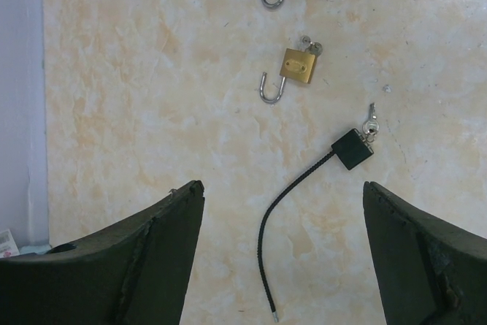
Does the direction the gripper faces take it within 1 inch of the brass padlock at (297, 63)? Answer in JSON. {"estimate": false}
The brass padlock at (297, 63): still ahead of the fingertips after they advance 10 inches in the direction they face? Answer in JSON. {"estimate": false}
